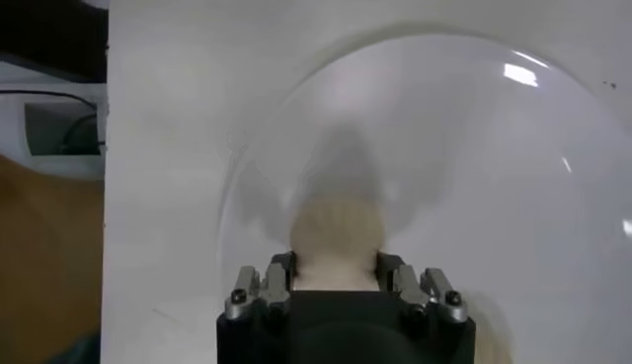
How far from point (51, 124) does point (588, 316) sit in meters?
1.009

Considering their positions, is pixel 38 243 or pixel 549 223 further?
pixel 38 243

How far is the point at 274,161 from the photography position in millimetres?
230

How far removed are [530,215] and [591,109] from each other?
0.085m

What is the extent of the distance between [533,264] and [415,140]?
13.3 cm

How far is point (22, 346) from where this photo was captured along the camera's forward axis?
3.280 feet

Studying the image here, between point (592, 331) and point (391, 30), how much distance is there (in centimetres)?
27.7

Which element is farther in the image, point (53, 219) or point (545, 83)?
point (53, 219)

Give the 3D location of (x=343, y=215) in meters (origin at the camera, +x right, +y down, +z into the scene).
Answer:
(0.017, 0.023, 0.233)

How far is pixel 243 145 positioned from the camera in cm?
24.9

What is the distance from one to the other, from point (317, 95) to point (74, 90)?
761mm

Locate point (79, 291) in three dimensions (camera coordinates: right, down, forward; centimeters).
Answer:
(-75.4, 33.8, 100.5)

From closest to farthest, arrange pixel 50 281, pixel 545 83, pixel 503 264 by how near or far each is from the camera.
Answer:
pixel 545 83, pixel 503 264, pixel 50 281

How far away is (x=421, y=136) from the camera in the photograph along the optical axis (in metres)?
0.241

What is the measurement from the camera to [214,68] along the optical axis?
0.251 m

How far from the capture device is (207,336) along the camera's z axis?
24.4 centimetres

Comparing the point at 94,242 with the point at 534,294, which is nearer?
the point at 534,294

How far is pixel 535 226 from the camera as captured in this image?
24.7 centimetres

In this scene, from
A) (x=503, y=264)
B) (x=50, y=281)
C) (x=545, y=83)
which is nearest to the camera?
(x=545, y=83)

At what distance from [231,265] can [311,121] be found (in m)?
0.117

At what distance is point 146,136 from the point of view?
248 mm

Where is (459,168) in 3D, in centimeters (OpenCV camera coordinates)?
(10.6, -1.1, 24.5)

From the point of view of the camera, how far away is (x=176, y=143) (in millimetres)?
249
